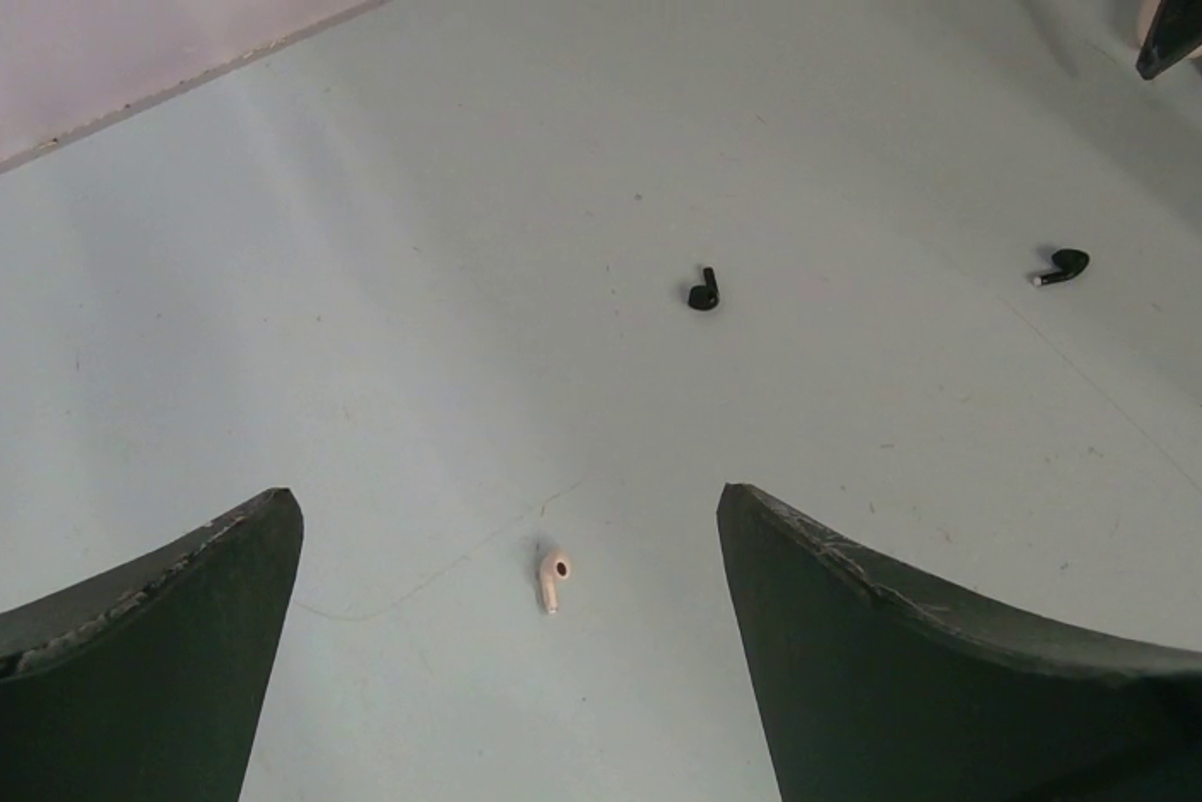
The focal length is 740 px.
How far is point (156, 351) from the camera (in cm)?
44.9
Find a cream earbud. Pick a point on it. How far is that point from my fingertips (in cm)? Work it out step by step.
Where the fingertips would meet: at (506, 505), depth ≈ 14.9 cm
Cream earbud: at (556, 563), depth ≈ 37.5 cm
Forward = object depth - fingertip depth = 37.5 - 14.9 = 22.6 cm
Right of the fingertips ≈ 2.3 cm
Down from the fingertips ≈ 5.8 cm
Distance = √(forward² + right² + down²) = √(22.6² + 2.3² + 5.8²) = 23.4 cm
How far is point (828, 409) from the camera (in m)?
0.411
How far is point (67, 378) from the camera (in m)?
0.446
